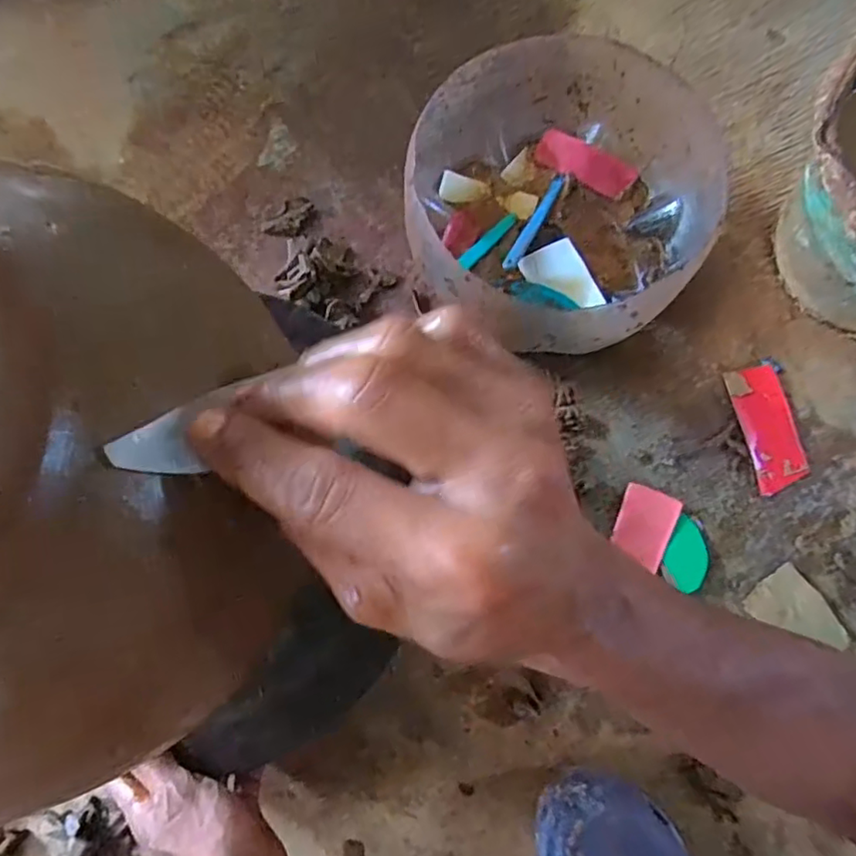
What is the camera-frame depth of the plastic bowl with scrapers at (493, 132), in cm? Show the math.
Opposite edges: (403, 194), (728, 194)
Actual span across the view ≈ 28.0 cm
Apparent span = 728 - 403 = 325 px
Focal length ≈ 610 px
Depth = focal length · actual span / apparent span = 610 · 28.0 / 325 = 52.6 cm
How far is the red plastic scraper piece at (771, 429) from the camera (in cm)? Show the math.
Opposite edges: (745, 368), (784, 489)
Actual span across the view ≈ 11.2 cm
Apparent span = √((784 - 745)² + (489 - 368)²) = 127 px
Depth = focal length · actual span / apparent span = 610 · 11.2 / 127 = 53.8 cm
